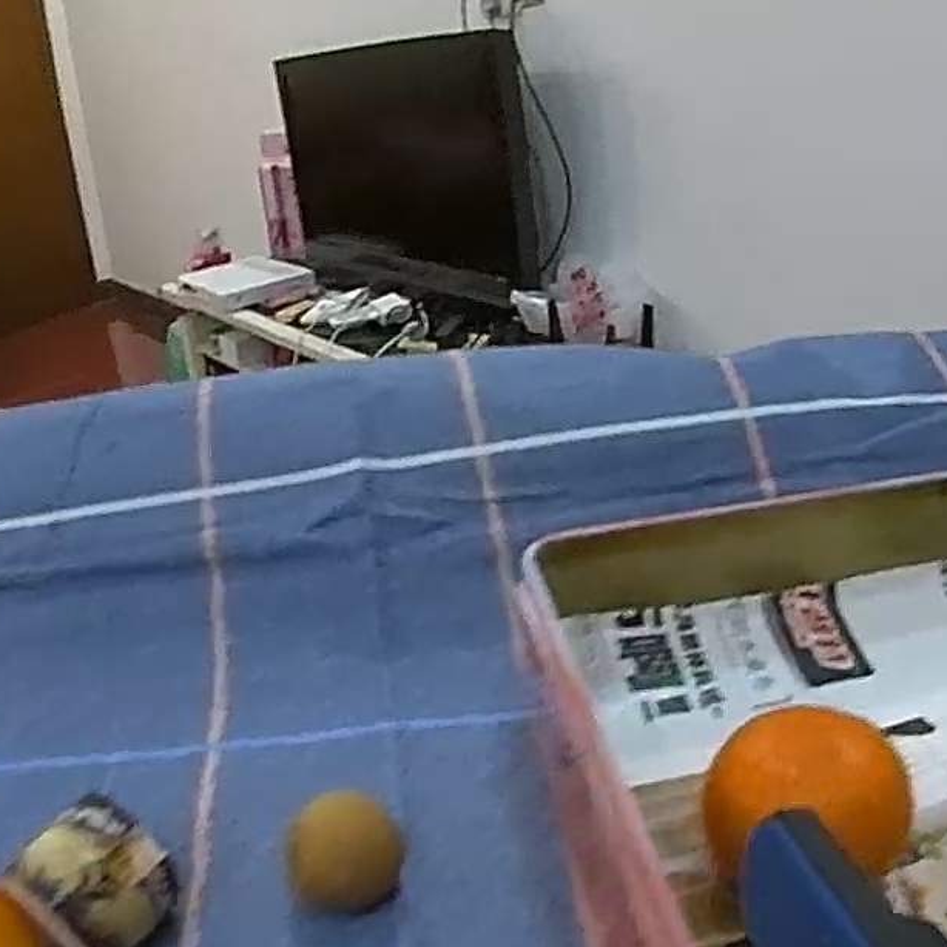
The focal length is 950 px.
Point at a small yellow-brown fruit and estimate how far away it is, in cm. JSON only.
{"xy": [344, 841], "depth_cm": 19.7}
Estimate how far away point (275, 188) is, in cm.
224.1
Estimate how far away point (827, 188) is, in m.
1.086
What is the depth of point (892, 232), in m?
1.023
